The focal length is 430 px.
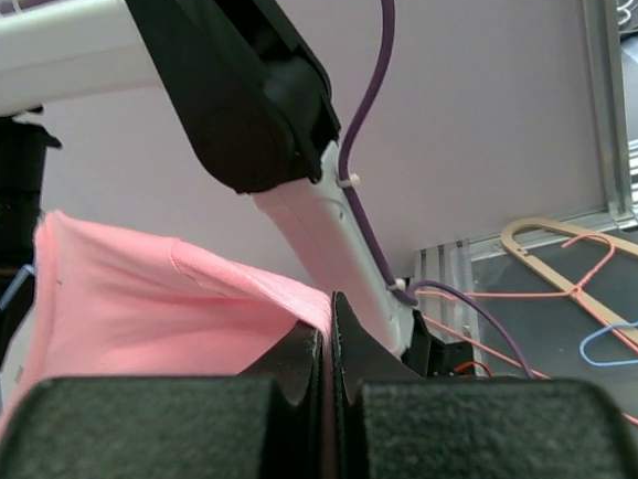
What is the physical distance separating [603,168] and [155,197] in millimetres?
682

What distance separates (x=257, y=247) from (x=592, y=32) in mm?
561

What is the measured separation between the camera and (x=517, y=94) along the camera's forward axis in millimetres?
532

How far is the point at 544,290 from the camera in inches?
20.57

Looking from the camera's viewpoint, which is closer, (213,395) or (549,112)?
(213,395)

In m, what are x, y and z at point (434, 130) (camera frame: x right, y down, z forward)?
(0.157, -0.148, 0.585)

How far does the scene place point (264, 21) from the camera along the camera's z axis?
0.266 meters

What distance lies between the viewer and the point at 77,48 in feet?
0.885

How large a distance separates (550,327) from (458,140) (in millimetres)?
269

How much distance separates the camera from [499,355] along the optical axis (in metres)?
0.485

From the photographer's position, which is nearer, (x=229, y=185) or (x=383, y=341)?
(x=229, y=185)

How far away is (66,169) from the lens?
2.467ft

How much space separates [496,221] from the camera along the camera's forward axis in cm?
64.9

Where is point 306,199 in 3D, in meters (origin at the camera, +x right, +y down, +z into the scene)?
(-0.008, -0.026, 0.285)

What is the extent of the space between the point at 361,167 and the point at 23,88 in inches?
16.92

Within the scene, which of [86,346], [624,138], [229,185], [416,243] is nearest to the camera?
[86,346]

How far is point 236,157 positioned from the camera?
0.260m

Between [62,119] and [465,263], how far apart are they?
2.167ft

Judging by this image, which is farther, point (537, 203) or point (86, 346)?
point (537, 203)

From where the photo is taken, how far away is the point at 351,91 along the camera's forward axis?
57.5 centimetres

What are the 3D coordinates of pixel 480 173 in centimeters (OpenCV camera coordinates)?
(23.1, -9.4, 60.9)

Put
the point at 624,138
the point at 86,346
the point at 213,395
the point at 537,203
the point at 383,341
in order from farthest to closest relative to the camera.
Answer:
the point at 537,203 → the point at 624,138 → the point at 383,341 → the point at 86,346 → the point at 213,395

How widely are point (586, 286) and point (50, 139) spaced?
0.595 m
